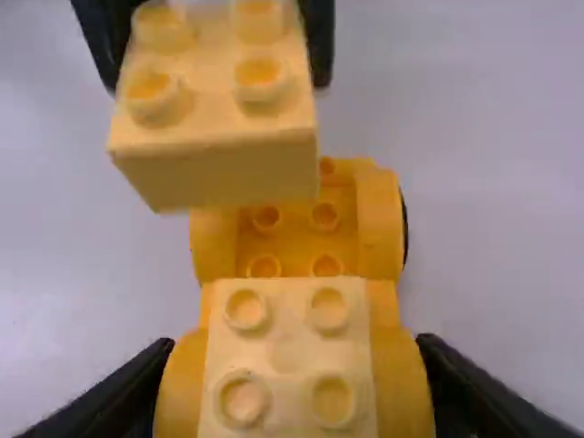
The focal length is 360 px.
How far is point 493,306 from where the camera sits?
0.11 m

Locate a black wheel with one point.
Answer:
[404, 230]

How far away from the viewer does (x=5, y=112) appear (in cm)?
19.7

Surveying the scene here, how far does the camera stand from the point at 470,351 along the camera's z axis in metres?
0.10

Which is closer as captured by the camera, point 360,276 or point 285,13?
point 285,13

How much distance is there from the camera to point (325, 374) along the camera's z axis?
6.7cm

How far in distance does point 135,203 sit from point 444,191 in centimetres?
12.2

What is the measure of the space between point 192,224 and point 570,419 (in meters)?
0.11

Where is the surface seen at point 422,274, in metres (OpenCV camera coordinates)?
(0.042, 0.018, 0.116)

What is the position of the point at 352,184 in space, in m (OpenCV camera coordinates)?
(0.017, -0.009, 0.101)

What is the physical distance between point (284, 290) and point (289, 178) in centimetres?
2.7

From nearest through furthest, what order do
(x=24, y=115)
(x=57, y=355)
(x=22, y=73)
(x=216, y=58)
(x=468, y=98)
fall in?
(x=216, y=58) → (x=57, y=355) → (x=468, y=98) → (x=24, y=115) → (x=22, y=73)

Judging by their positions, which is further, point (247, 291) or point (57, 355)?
point (57, 355)

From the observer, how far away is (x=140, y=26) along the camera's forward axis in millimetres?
63

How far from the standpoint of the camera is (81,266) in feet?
0.46

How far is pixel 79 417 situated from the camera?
2.26 inches

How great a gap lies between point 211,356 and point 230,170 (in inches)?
1.50

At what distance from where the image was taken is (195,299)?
12.4 centimetres
